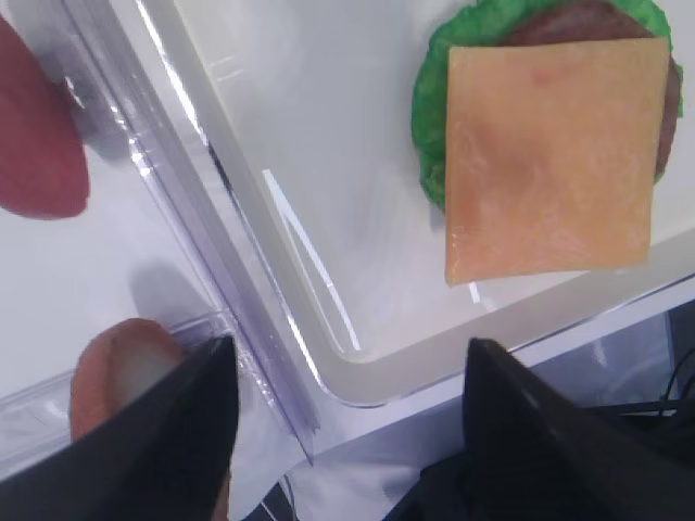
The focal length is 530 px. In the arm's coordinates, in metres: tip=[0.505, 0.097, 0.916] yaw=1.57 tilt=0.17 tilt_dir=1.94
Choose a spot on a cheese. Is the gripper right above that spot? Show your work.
Cheese: at (554, 125)
Going straight down, the gripper lands at: (301, 209)
Error right in the image ≈ 0.090 m
Error up in the image ≈ 0.042 m
Image right, in the arm's axes = (cos(yaw), sin(yaw)) = (cos(1.57), sin(1.57)) = (0.001, 1.000)
Image up, in the arm's axes = (-sin(yaw), cos(yaw)) = (-1.000, 0.001)
Move = error right · image right + error up · image up = 0.090 · (0.001, 1.000) + 0.042 · (-1.000, 0.001) = (-0.042, 0.090) m
New position = tip + move = (0.505, 0.097) + (-0.042, 0.090) = (0.463, 0.187) m
Distance to move = √((-0.042)² + 0.090²) = 0.099 m
Lined up (within 0.02 m)? 0.099 ≥ 0.02, so no
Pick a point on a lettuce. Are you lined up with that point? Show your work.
Lettuce: at (481, 24)
Going straight down, the gripper lands at: (301, 209)
Error right in the image ≈ 0.069 m
Error up in the image ≈ 0.078 m
Image right, in the arm's axes = (cos(yaw), sin(yaw)) = (cos(1.57), sin(1.57)) = (0.001, 1.000)
Image up, in the arm's axes = (-sin(yaw), cos(yaw)) = (-1.000, 0.001)
Move = error right · image right + error up · image up = 0.069 · (0.001, 1.000) + 0.078 · (-1.000, 0.001) = (-0.078, 0.069) m
New position = tip + move = (0.505, 0.097) + (-0.078, 0.069) = (0.427, 0.166) m
Distance to move = √((-0.078)² + 0.069²) = 0.104 m
Lined up (within 0.02 m)? 0.104 ≥ 0.02, so no
